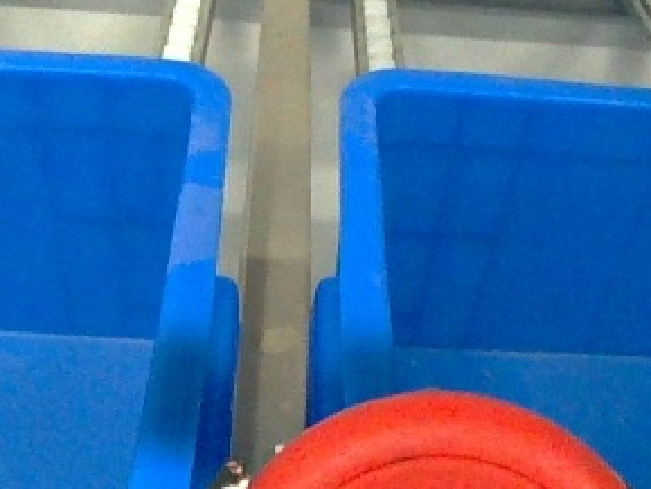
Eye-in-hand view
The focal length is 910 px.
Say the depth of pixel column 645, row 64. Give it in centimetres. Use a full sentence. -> In this image, the depth of pixel column 645, row 64 is roughly 102.6 centimetres.
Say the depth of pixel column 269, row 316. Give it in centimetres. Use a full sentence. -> In this image, the depth of pixel column 269, row 316 is roughly 46.9 centimetres.
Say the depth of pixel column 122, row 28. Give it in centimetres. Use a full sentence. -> In this image, the depth of pixel column 122, row 28 is roughly 99.7 centimetres.
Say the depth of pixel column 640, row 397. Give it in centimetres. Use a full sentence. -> In this image, the depth of pixel column 640, row 397 is roughly 46.7 centimetres.
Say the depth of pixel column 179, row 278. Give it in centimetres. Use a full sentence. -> In this image, the depth of pixel column 179, row 278 is roughly 28.8 centimetres.
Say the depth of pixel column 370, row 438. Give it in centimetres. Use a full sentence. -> In this image, the depth of pixel column 370, row 438 is roughly 6.9 centimetres.
